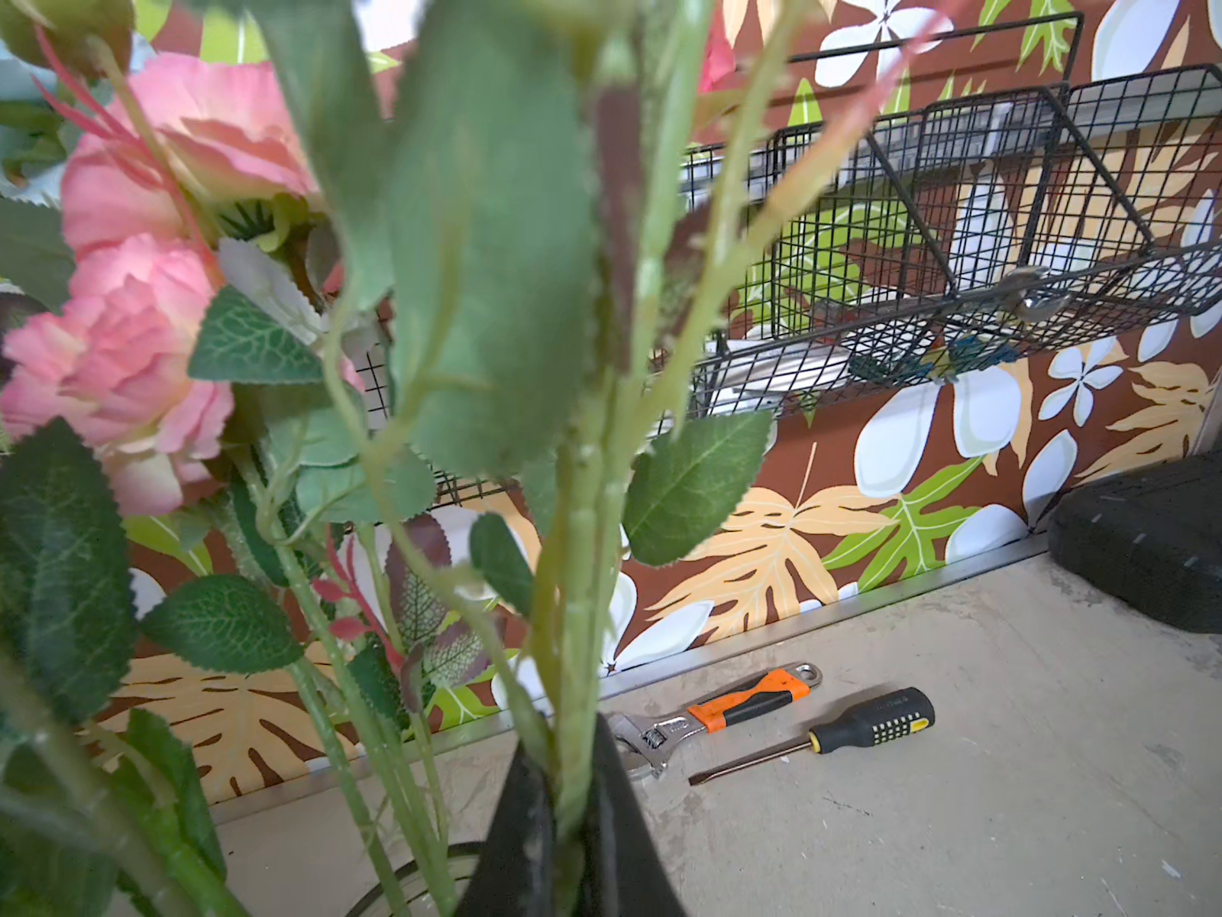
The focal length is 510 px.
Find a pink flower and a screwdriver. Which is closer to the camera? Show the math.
Pink flower: at (101, 358), depth ≈ 10.8 cm
Screwdriver: at (895, 714), depth ≈ 38.3 cm
Compare the depths: 10.8 < 38.3
Closer to the camera: pink flower
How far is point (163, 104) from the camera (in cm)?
11.6
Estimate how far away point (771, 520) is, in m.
0.489
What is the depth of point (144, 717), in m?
0.134
